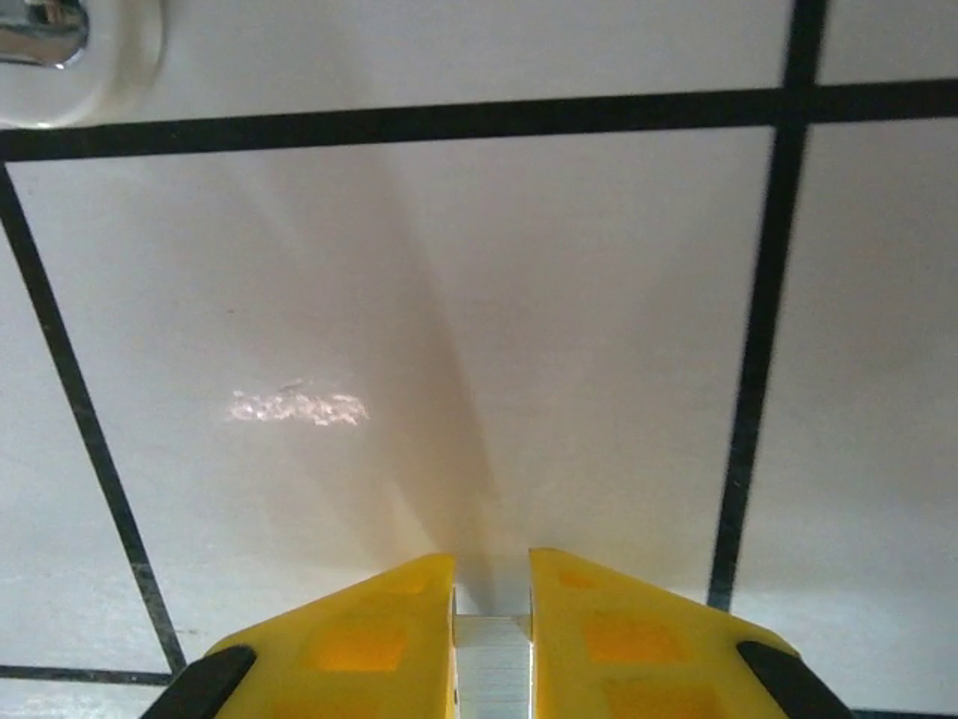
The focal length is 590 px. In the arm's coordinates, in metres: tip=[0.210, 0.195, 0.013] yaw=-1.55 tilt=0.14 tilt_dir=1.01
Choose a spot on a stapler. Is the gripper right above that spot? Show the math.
Stapler: pixel (44, 42)
Where the gripper would land: (494, 565)
Error right in the picture ≈ -0.042 m
Error up in the picture ≈ 0.076 m
Picture right, in the arm's axes = (cos(yaw), sin(yaw)) = (cos(-1.55), sin(-1.55)) = (0.021, -1.000)
Picture up, in the arm's axes = (-sin(yaw), cos(yaw)) = (1.000, 0.021)
Move = error right · picture right + error up · picture up = -0.042 · (0.021, -1.000) + 0.076 · (1.000, 0.021) = (0.075, 0.044) m
Goal = tip + move = (0.210, 0.195) + (0.075, 0.044) = (0.285, 0.239) m
Length of the move = √(0.075² + 0.044²) = 0.087 m
Lined up (within 0.02 m)? 0.087 ≥ 0.02, so no
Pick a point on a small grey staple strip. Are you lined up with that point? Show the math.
Small grey staple strip: pixel (493, 659)
Where the gripper would land: (494, 565)
Error right in the picture ≈ 0.000 m
Error up in the picture ≈ -0.018 m
Picture right, in the arm's axes = (cos(yaw), sin(yaw)) = (cos(-1.55), sin(-1.55)) = (0.021, -1.000)
Picture up, in the arm's axes = (-sin(yaw), cos(yaw)) = (1.000, 0.021)
Move = error right · picture right + error up · picture up = 0.000 · (0.021, -1.000) + (-0.018) · (1.000, 0.021) = (-0.018, 0.000) m
Goal = tip + move = (0.210, 0.195) + (-0.018, 0.000) = (0.192, 0.195) m
Length of the move = √((-0.018)² + 0.000²) = 0.018 m
Lined up (within 0.02 m)? 0.018 < 0.02, so yes
